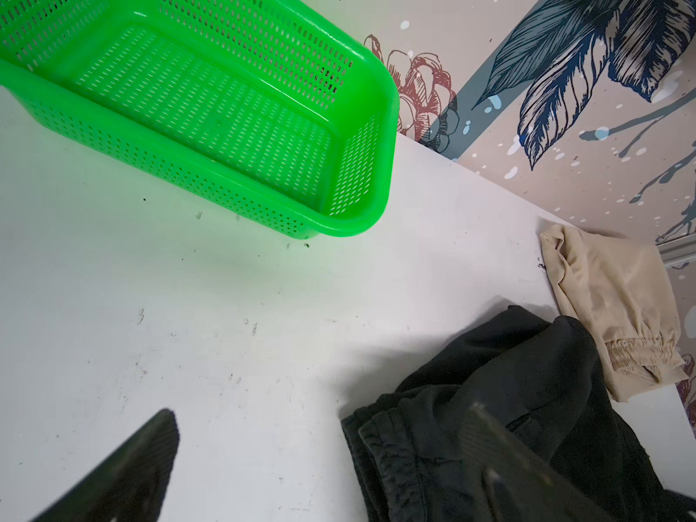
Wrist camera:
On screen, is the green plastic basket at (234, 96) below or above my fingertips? above
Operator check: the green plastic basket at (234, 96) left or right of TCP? left
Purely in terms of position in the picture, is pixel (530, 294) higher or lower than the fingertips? higher
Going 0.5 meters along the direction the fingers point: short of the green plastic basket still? nope
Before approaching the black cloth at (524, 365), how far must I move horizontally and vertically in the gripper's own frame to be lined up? right: 0.247 meters, down: 0.176 meters
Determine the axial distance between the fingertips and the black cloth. 0.190 meters
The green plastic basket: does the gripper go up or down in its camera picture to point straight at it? up
